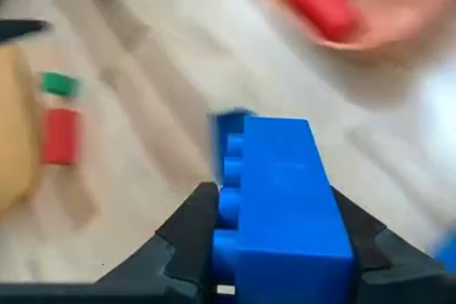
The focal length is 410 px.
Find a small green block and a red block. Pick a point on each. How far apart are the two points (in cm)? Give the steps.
Small green block: at (58, 84), depth ~ 47.3 cm
Red block: at (60, 125), depth ~ 45.8 cm
Gap across the image ~ 4.9 cm
Depth gap = 47.3 - 45.8 = 1.5 cm
Distance = sqrt(gap across the image**2 + depth gap**2) = sqrt(4.9**2 + 1.5**2) = 5.1 cm
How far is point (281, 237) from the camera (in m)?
0.07
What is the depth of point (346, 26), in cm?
30.0
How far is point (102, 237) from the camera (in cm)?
43.2
